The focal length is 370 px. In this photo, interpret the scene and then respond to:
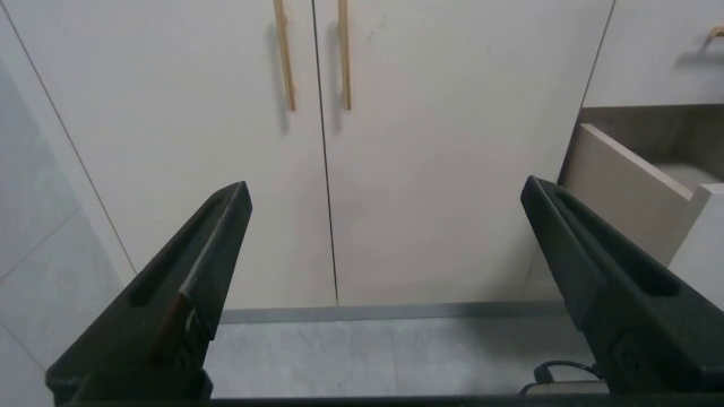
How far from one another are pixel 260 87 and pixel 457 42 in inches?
10.88

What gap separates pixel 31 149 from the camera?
54.5cm

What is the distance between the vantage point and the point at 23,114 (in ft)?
1.746

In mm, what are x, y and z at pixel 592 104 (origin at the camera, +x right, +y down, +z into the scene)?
(344, -154, 545)

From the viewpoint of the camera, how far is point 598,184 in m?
0.548

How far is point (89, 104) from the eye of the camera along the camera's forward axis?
1.762 ft

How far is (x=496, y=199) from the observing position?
0.640 m

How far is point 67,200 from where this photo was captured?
0.608m

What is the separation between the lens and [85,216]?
0.647 metres

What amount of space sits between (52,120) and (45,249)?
7.76 inches

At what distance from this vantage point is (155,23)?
47.6 cm

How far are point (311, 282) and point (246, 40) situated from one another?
1.493 ft

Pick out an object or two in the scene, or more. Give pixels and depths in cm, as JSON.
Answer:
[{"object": "open drawer", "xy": [628, 192], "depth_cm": 48.7}]

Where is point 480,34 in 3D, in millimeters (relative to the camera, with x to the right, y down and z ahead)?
(159, -230, 488)

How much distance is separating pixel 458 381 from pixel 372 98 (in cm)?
59.7

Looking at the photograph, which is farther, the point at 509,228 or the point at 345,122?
the point at 509,228

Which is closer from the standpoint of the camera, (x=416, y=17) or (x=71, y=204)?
(x=416, y=17)

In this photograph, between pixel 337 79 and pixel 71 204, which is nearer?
pixel 337 79
